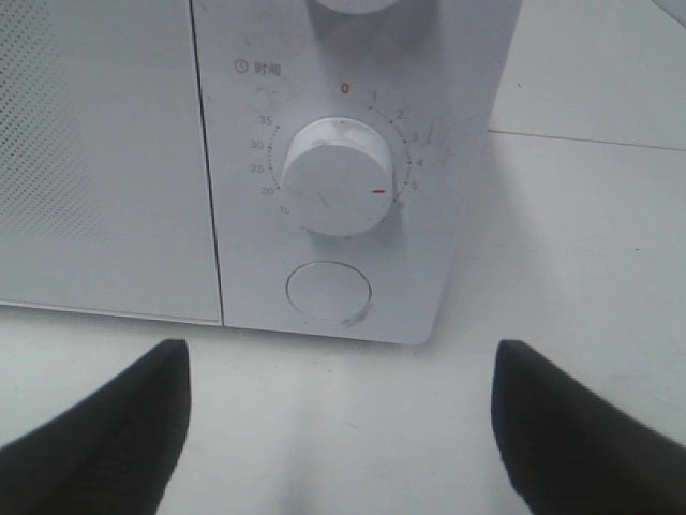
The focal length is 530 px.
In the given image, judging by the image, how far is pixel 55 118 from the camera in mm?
183

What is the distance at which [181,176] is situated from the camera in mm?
194

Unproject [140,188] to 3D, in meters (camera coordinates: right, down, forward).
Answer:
(-0.075, -0.018, 0.199)

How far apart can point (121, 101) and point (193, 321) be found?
0.343ft

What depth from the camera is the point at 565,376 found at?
0.325 ft

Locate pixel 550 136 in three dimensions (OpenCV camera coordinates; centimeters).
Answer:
(17.5, -8.4, 45.5)

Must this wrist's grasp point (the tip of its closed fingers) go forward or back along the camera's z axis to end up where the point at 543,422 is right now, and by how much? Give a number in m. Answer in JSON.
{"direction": "back", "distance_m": 0.023}

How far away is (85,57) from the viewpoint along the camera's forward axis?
16.9 cm

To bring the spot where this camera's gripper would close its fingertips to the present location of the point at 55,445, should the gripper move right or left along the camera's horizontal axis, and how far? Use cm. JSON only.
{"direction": "left", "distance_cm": 4.0}

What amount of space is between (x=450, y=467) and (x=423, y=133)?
5.31 inches

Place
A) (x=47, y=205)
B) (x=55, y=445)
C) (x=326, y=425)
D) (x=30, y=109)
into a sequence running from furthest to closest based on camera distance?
(x=326, y=425) → (x=47, y=205) → (x=30, y=109) → (x=55, y=445)

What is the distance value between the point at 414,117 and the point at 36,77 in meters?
0.122

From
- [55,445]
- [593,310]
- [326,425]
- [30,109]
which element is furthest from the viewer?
[593,310]

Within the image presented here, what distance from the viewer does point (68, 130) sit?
18.6 cm

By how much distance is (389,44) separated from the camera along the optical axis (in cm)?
15.9

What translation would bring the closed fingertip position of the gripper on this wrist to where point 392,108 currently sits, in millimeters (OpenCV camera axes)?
(16, -72, 51)

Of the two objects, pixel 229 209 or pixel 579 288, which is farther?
pixel 579 288

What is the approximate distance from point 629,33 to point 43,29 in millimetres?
725

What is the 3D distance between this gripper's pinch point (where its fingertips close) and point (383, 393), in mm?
130

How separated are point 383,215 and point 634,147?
0.365 metres

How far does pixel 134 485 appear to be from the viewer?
0.089 m

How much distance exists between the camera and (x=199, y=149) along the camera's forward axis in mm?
186

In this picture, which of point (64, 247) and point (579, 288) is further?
point (579, 288)

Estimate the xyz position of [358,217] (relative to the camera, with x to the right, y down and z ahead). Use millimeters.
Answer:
(5, -7, 178)

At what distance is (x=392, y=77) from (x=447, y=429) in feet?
0.493

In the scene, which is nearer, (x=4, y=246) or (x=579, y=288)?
(x=4, y=246)

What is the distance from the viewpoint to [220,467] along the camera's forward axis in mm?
209
